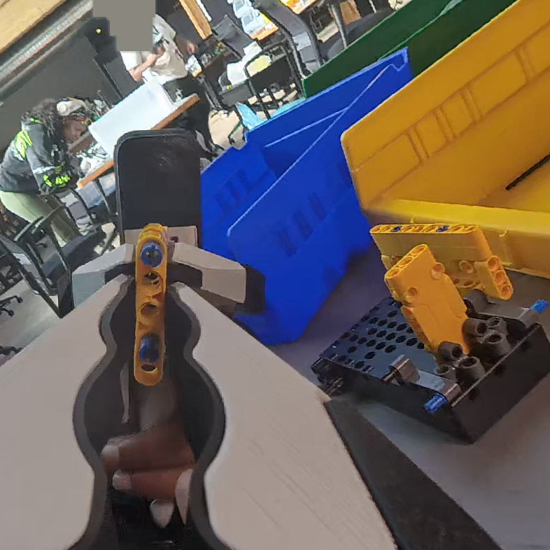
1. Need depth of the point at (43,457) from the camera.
7 centimeters
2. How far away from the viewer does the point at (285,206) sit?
43 centimeters
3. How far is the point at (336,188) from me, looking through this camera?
47 centimeters
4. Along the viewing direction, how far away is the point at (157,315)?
14 centimeters
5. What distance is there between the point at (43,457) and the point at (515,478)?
22 centimeters
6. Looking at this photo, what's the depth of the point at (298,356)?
41 centimeters
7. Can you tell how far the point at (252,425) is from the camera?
9 centimeters
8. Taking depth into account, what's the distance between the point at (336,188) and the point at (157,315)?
35 centimeters
